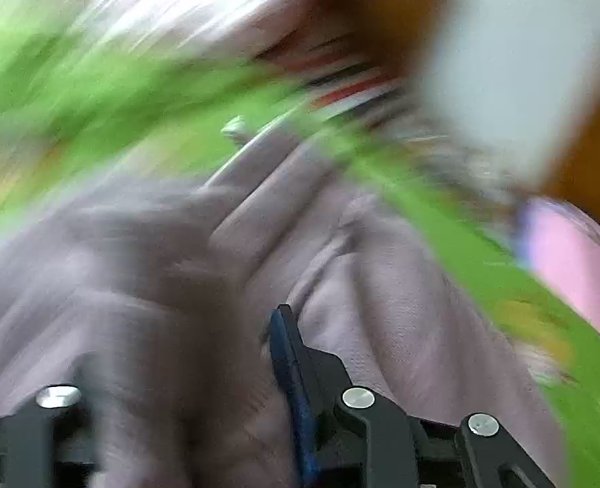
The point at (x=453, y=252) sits 441 mm from the camera.
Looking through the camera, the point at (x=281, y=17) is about 1118 mm away.
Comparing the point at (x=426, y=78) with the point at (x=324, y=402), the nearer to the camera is the point at (x=324, y=402).
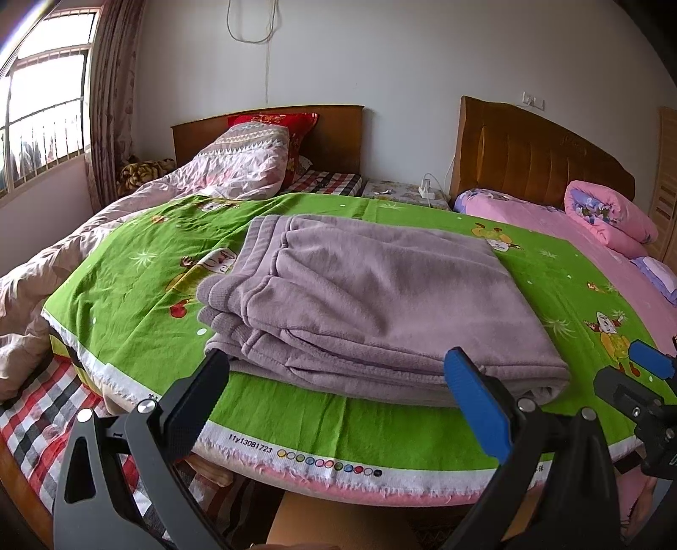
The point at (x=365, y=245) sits 254 mm from the camera.
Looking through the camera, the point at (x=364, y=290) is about 220 mm away.
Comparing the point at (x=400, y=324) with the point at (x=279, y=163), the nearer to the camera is the point at (x=400, y=324).
